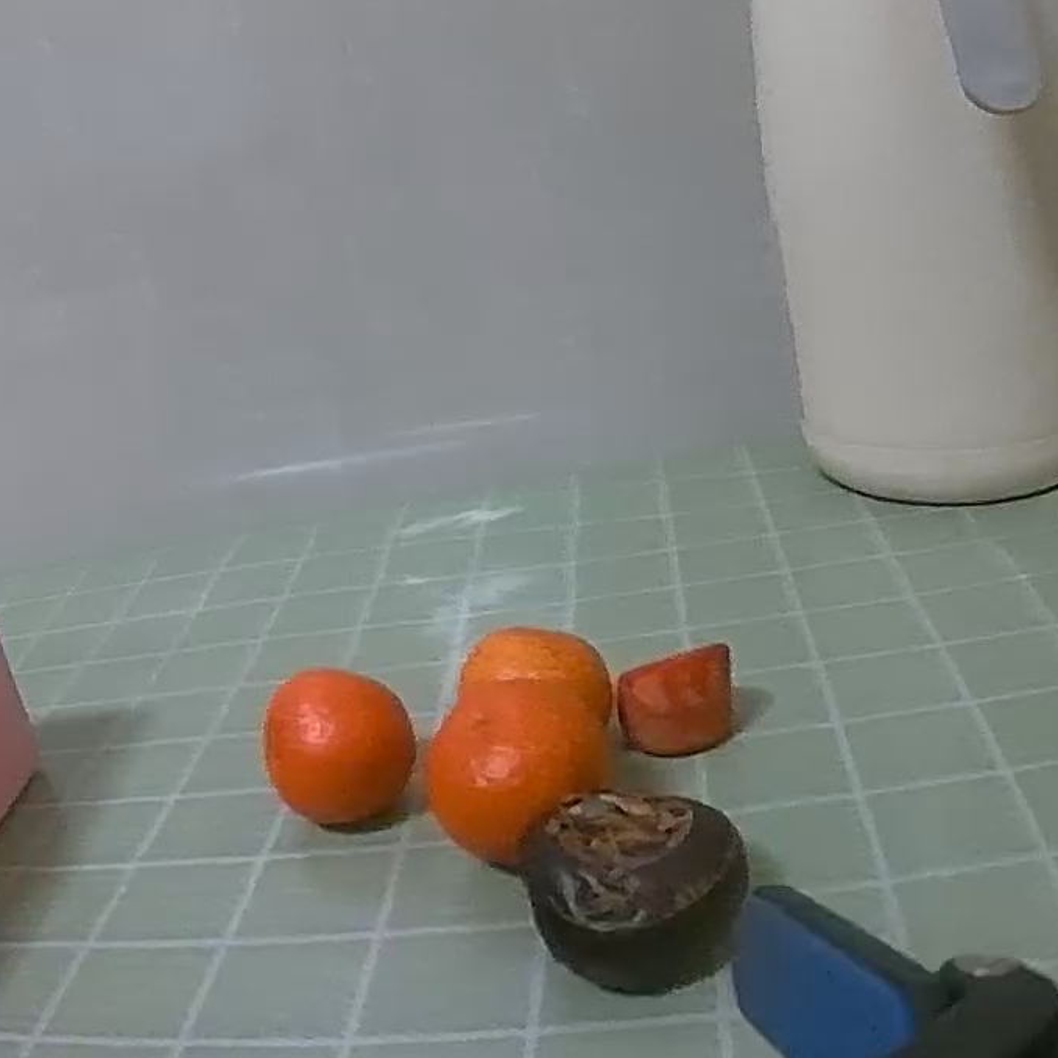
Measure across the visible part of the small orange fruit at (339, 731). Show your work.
True size ≈ 3.9 cm
Edge pixels: (339, 670), (339, 826)
Apparent size = 826 − 670 = 156 px
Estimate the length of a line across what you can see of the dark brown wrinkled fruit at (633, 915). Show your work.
True size ≈ 3.9 cm
Edge pixels: (633, 793), (633, 993)
Apparent size = 993 − 793 = 200 px
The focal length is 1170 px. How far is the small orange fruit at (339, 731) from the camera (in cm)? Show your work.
Distance = focal length × true size / apparent size = 1170 × 3.9 / 156 = 29.2 cm
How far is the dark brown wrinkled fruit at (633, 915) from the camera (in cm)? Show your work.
Distance = focal length × true size / apparent size = 1170 × 3.9 / 200 = 22.8 cm
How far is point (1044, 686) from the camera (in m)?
0.27
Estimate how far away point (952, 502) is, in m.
0.38
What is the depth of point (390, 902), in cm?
26.1
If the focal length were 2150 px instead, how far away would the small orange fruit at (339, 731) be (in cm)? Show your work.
Distance = focal length × true size / apparent size = 2150 × 3.9 / 156 = 53.8 cm
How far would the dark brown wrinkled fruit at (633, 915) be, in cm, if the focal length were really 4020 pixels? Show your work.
Distance = focal length × true size / apparent size = 4020 × 3.9 / 200 = 78.4 cm
